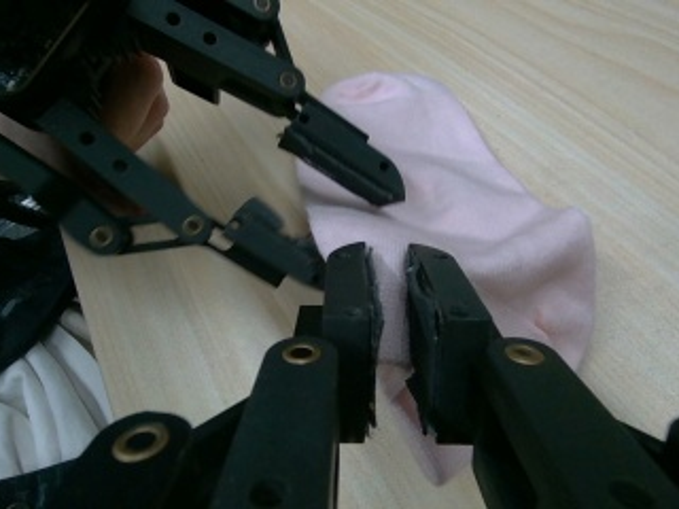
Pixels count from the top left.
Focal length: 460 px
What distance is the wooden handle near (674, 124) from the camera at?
Not found
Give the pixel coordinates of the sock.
(491, 223)
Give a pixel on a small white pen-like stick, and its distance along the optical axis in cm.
Not in the image
